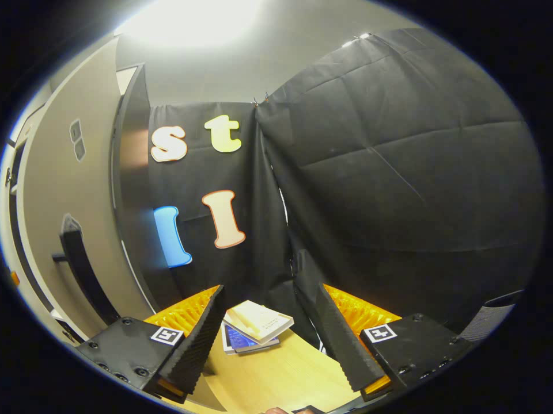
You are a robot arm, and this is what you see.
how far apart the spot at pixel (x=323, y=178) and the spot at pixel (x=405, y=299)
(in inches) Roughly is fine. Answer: 23 in
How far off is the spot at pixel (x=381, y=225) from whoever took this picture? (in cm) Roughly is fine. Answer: 50 cm
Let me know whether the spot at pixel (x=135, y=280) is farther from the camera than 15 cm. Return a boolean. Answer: True
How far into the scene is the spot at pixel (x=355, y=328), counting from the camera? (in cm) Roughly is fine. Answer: 7 cm
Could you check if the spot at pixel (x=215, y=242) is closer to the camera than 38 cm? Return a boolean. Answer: False
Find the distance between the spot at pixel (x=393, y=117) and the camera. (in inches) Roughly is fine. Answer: 16 in
